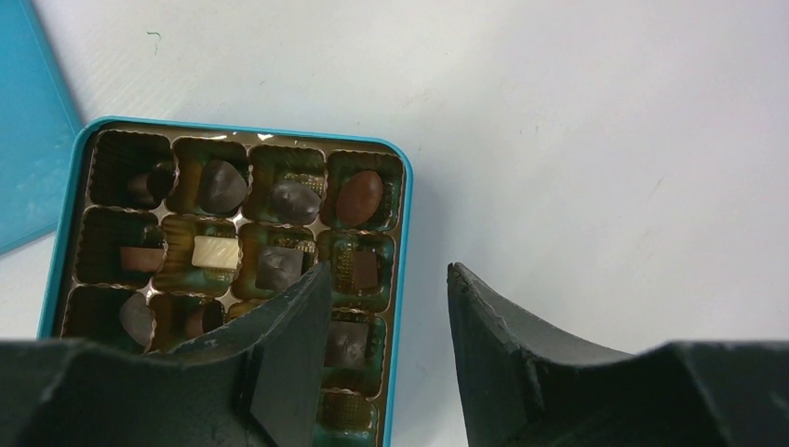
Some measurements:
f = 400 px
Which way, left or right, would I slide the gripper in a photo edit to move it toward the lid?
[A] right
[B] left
B
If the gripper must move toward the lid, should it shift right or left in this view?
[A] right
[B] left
B
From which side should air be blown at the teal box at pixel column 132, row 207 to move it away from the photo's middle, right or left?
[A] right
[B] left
A
